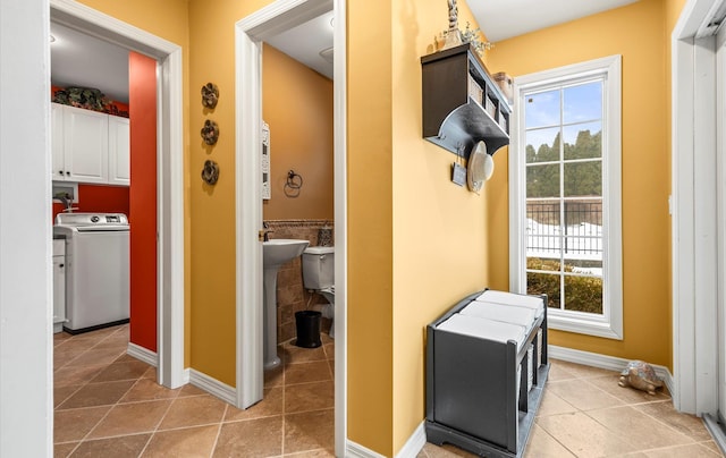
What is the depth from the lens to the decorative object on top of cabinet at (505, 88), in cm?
232.0
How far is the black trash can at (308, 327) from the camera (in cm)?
296.5
